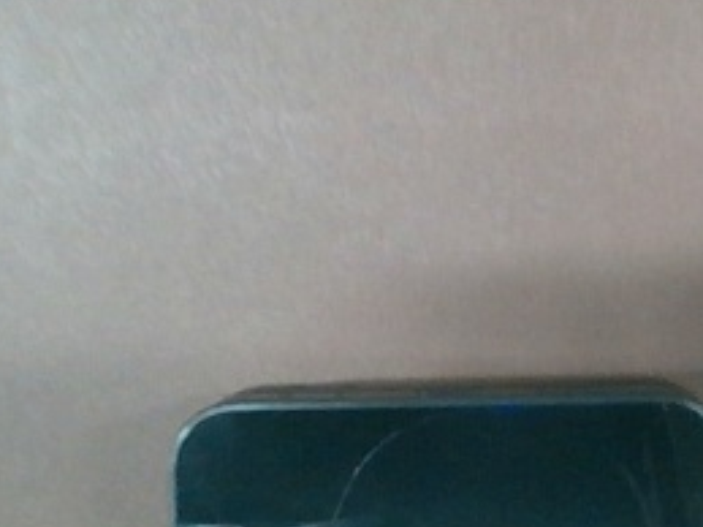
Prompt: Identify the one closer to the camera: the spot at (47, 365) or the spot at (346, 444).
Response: the spot at (346, 444)

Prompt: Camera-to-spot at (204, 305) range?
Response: 6.6 inches

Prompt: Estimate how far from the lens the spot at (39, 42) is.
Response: 6.7 inches

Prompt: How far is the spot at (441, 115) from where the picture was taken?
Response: 6.2 inches

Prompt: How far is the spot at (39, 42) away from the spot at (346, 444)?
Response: 3.1 inches

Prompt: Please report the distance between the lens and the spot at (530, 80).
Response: 6.1 inches

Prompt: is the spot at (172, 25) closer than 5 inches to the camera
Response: no

